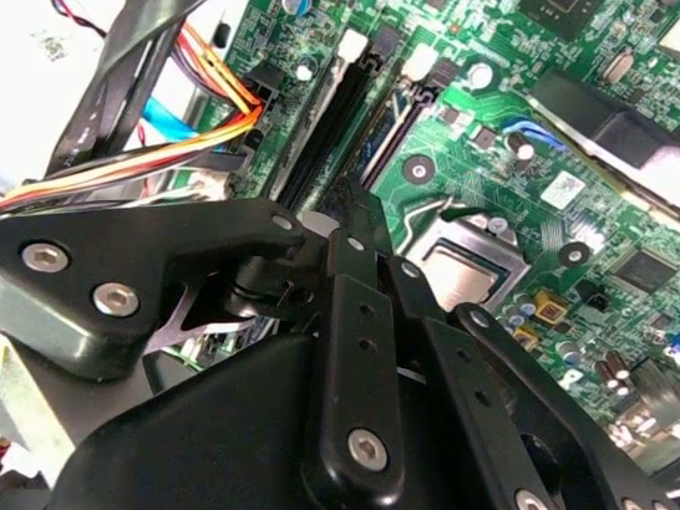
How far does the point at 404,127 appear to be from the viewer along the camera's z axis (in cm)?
17.2

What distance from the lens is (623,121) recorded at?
0.108m

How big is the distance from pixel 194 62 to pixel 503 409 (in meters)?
0.109

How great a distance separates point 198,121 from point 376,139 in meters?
0.065

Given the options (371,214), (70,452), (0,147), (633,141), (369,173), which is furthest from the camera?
(0,147)

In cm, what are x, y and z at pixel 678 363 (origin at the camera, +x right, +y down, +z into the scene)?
(15.3, 4.9, 23.1)

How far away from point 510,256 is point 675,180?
0.091m

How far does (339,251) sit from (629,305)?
0.534ft

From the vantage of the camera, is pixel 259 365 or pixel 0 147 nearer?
pixel 259 365

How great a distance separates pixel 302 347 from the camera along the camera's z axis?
8.7 centimetres

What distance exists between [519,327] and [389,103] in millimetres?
116

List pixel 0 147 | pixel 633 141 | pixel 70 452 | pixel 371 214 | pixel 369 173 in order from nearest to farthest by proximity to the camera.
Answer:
1. pixel 70 452
2. pixel 633 141
3. pixel 371 214
4. pixel 369 173
5. pixel 0 147

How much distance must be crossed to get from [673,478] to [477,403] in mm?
164

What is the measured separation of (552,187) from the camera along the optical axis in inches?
7.40

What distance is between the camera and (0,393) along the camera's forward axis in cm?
7.2

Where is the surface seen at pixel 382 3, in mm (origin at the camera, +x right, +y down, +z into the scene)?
(14, -80, 155)

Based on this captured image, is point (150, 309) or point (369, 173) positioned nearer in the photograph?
point (150, 309)

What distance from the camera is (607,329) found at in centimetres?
22.4

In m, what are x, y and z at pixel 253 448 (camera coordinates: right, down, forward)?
(-0.011, 0.025, 0.064)

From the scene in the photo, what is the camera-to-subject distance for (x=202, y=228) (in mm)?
98

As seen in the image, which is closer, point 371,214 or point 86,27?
point 86,27

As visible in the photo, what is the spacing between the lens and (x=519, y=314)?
0.695 feet

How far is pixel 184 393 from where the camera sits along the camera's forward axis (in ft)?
0.219
